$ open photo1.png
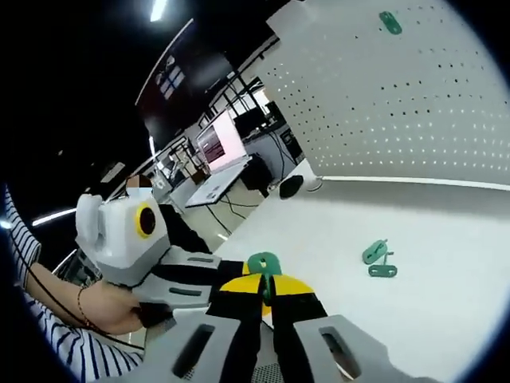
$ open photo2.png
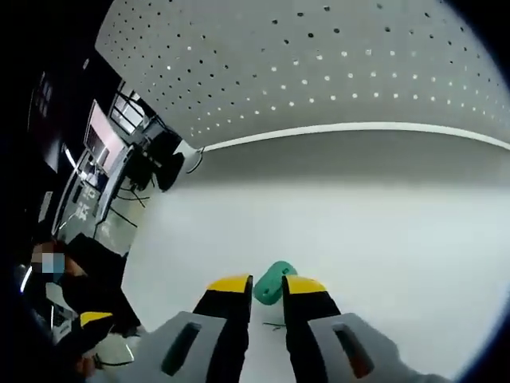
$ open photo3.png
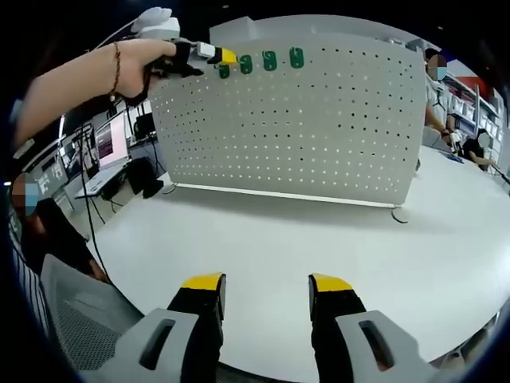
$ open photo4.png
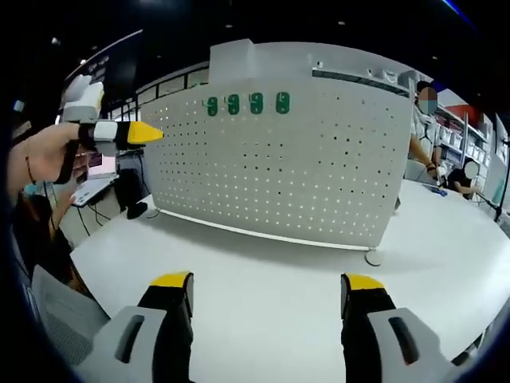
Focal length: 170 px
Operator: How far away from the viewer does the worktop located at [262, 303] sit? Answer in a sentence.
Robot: The picture puts the worktop located at [262, 303] at a depth of 254 mm.
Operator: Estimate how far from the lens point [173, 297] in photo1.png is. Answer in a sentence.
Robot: The camera sees point [173, 297] in photo1.png at a depth of 93 mm.
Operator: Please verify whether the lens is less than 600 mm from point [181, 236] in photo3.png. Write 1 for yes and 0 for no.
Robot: 1
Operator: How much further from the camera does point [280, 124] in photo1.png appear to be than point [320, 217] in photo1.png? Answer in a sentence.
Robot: Relative to the camera, point [280, 124] in photo1.png is deeper than point [320, 217] in photo1.png by 2209 mm.
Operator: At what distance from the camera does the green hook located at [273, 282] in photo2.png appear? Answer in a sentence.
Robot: The green hook located at [273, 282] in photo2.png is at a depth of 130 mm.
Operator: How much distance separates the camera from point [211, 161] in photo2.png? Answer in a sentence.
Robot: The range from the camera to point [211, 161] in photo2.png is 297 mm.
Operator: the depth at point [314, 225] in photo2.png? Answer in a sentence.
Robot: The z-distance from the camera to point [314, 225] in photo2.png is 151 mm.
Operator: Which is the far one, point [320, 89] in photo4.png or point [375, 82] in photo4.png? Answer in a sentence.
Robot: Between point [320, 89] in photo4.png and point [375, 82] in photo4.png, the greater distance from the camera belongs to point [375, 82] in photo4.png.
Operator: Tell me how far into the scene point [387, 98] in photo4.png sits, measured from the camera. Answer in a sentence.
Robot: Point [387, 98] in photo4.png lies at roughly 218 mm from the camera.
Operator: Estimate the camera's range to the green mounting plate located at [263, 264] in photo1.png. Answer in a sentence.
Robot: The green mounting plate located at [263, 264] in photo1.png sits 123 mm from the camera.
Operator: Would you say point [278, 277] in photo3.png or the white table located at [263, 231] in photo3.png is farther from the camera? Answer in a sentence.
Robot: Of point [278, 277] in photo3.png and the white table located at [263, 231] in photo3.png, the more distant from the viewpoint is the white table located at [263, 231] in photo3.png.
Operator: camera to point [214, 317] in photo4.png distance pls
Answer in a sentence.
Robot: The range from the camera to point [214, 317] in photo4.png is 220 mm.
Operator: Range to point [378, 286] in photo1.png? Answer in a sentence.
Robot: Point [378, 286] in photo1.png is at a depth of 170 mm.
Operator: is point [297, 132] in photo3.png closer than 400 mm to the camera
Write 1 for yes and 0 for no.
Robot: 1
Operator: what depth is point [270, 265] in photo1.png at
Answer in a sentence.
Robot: Relative to the camera, point [270, 265] in photo1.png sits at a depth of 122 mm.
